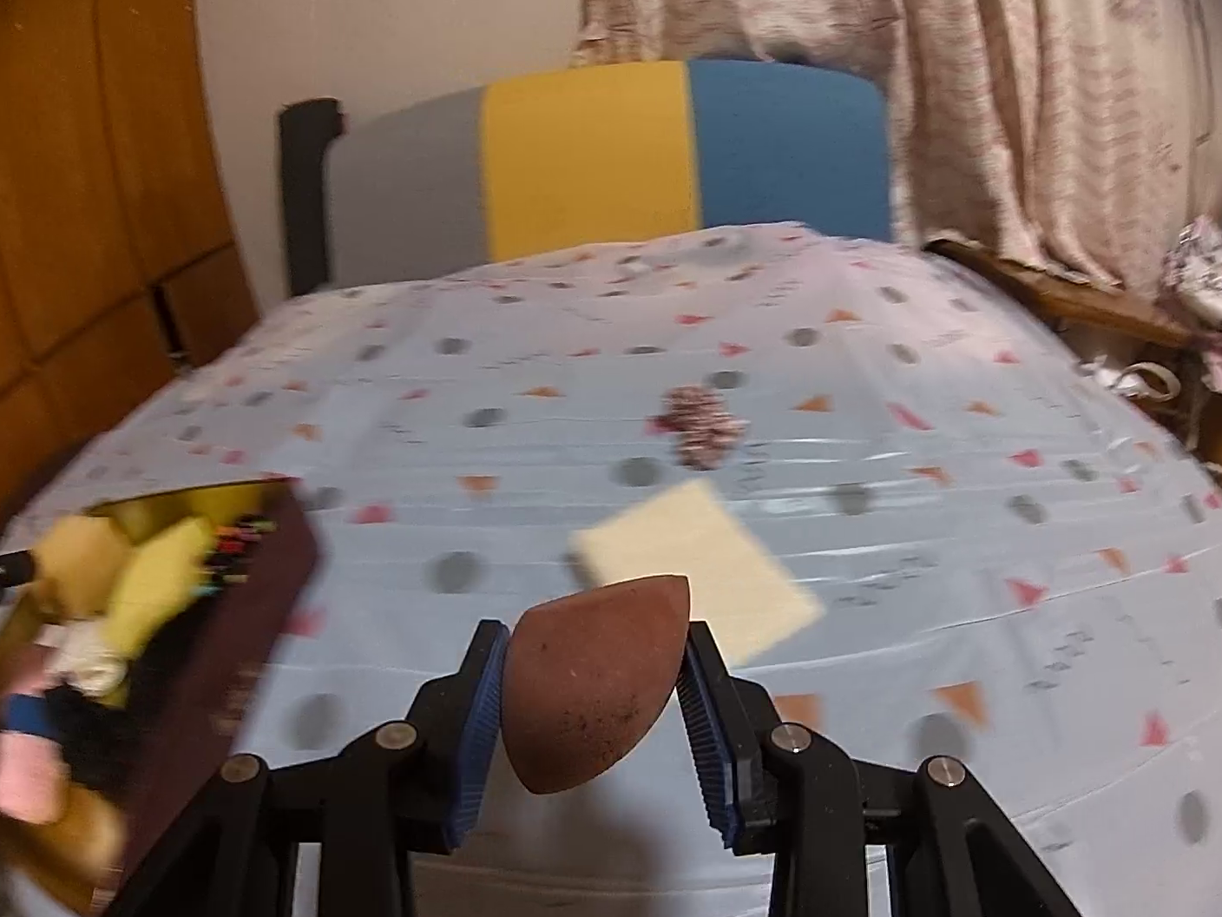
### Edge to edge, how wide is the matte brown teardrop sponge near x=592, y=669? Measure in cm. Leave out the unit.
3.4

